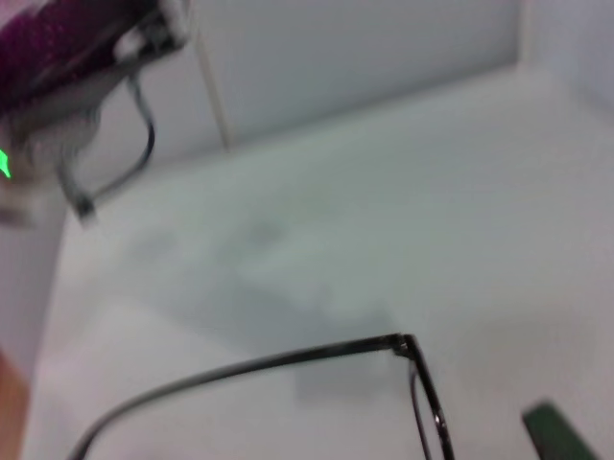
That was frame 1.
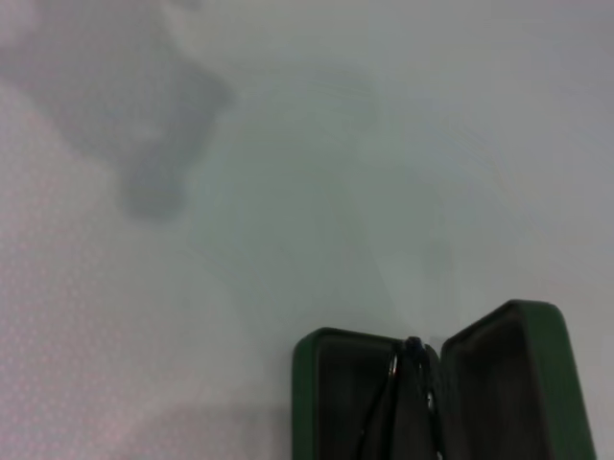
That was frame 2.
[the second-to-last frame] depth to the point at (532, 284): 441 millimeters
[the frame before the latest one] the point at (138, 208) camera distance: 646 millimeters
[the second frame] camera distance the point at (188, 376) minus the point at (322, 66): -94 millimeters
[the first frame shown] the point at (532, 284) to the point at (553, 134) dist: 243 millimeters
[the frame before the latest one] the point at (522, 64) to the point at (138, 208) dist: 510 millimeters
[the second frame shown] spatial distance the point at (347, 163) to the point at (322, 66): 52 millimeters
